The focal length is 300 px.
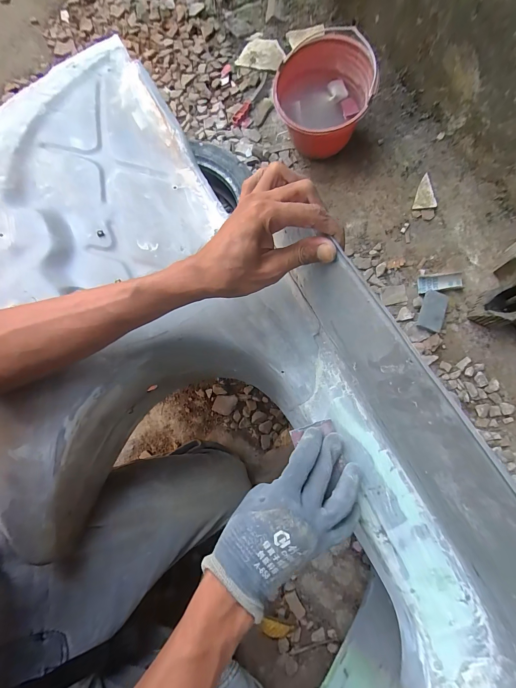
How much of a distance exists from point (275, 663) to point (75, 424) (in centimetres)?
62.6

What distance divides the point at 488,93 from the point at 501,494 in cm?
88.0

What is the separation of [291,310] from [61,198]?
36.5 centimetres

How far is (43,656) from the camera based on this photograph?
0.36 m

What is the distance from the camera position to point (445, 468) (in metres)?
0.27

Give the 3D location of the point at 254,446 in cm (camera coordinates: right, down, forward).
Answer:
(-0.8, 23.8, 69.2)

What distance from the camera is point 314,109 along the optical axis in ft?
2.65

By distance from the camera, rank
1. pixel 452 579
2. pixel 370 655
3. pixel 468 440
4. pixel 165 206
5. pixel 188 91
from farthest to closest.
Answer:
pixel 188 91
pixel 370 655
pixel 165 206
pixel 452 579
pixel 468 440

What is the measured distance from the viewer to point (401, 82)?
82.9 cm

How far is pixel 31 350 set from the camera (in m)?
0.27

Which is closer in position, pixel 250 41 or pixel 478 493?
pixel 478 493

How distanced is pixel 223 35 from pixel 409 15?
594 mm

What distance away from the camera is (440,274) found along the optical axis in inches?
29.68

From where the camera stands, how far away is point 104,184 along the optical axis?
1.434 ft

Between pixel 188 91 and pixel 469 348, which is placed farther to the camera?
pixel 188 91

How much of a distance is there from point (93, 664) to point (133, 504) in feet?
0.56

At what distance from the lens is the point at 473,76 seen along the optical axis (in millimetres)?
682

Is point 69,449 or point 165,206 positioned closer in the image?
point 69,449

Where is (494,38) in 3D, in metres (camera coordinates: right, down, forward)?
(0.489, -0.631, 0.615)

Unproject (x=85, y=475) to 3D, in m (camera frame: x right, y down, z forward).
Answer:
(-0.227, 0.173, 0.391)

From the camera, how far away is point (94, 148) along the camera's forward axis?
0.46m

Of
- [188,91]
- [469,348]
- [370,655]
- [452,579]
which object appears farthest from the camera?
[188,91]

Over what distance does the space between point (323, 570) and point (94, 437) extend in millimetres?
546
